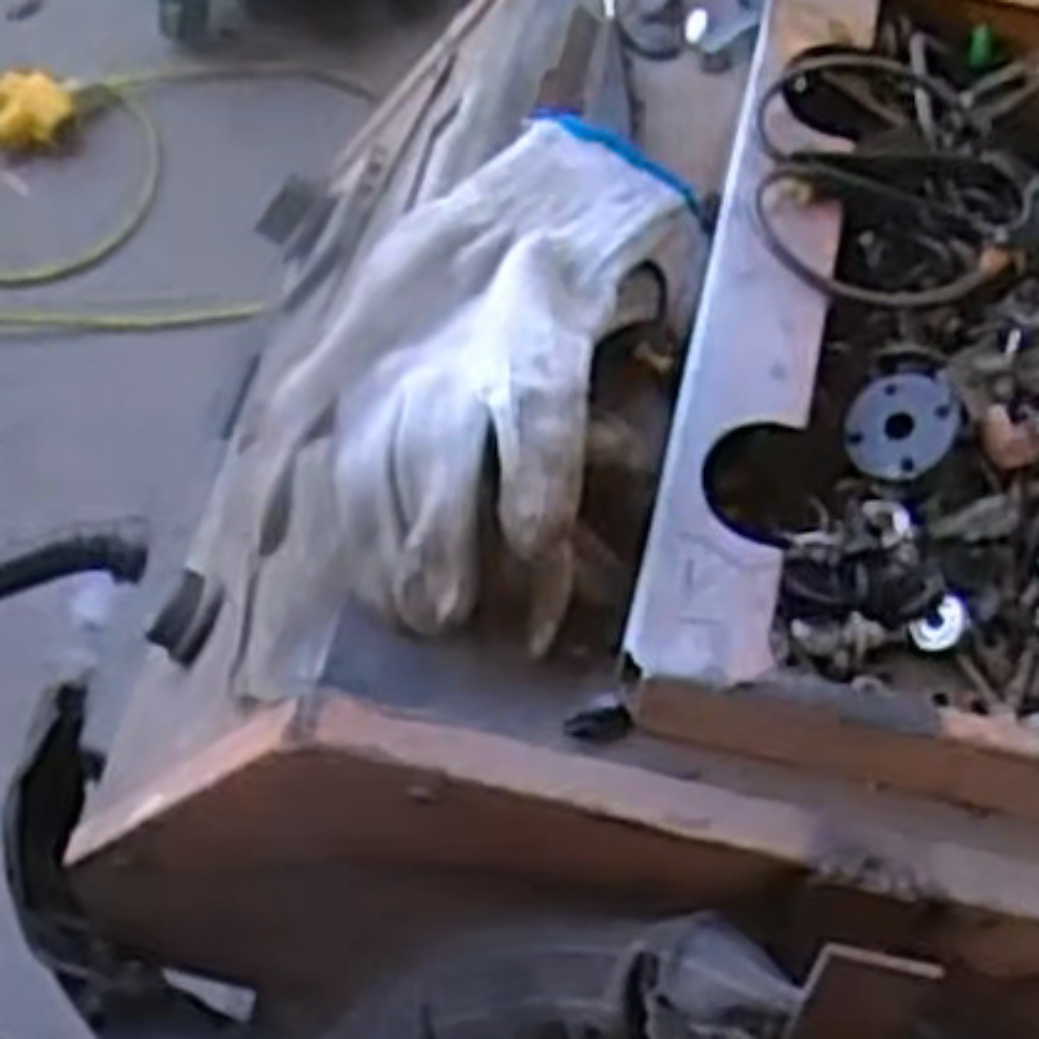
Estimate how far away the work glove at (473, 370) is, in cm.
55.0
